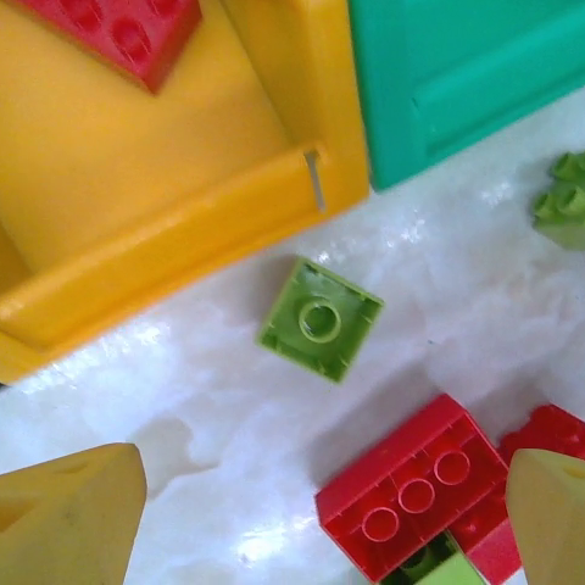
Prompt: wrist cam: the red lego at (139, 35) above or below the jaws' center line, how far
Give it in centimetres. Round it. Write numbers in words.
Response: up by eight centimetres

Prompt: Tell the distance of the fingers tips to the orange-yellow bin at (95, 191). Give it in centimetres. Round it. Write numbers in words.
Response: twelve centimetres

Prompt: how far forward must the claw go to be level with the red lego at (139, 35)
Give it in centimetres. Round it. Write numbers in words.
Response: nine centimetres

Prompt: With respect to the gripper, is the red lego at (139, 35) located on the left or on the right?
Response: left

